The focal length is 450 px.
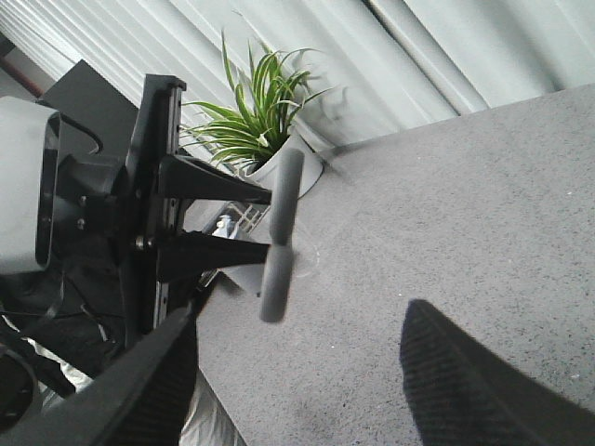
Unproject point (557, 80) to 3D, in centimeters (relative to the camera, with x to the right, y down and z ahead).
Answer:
(37.3, -19.4, 66.9)

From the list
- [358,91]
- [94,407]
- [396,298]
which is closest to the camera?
[94,407]

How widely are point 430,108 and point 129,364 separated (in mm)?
838

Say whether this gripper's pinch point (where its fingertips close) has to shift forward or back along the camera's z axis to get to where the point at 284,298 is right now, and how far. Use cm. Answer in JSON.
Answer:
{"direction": "forward", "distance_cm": 5.9}

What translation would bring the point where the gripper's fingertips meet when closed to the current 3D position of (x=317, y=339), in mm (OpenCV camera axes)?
(23, 151, 542)

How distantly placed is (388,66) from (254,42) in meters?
0.38

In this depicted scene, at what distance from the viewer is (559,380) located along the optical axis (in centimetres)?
36.2

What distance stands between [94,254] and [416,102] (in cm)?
72.4

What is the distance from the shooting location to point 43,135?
19.2cm

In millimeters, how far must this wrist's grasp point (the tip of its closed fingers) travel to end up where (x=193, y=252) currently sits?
167

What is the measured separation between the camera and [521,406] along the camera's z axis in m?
0.07

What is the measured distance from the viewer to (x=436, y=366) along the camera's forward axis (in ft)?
0.30

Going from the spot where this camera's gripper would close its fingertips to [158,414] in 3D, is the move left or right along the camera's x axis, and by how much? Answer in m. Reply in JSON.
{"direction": "left", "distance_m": 0.027}

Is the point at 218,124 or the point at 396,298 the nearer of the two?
the point at 396,298

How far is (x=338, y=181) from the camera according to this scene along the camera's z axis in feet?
3.50

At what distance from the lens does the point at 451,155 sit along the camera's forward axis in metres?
0.75

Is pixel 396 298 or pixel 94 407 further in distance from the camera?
pixel 396 298

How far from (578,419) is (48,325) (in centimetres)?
34.8

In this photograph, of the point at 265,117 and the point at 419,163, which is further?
the point at 265,117

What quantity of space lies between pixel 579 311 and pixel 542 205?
157 mm

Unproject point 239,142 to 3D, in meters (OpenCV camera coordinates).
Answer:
(-0.157, -0.180, 1.161)

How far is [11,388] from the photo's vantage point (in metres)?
0.39

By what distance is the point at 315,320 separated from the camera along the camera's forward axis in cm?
70.2

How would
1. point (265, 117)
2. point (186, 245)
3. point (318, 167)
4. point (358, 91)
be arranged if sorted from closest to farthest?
1. point (186, 245)
2. point (358, 91)
3. point (265, 117)
4. point (318, 167)

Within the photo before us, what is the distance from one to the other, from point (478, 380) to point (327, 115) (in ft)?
3.62

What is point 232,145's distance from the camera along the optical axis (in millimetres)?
1171

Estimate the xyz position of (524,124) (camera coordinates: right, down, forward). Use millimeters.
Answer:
(317, -125, 650)
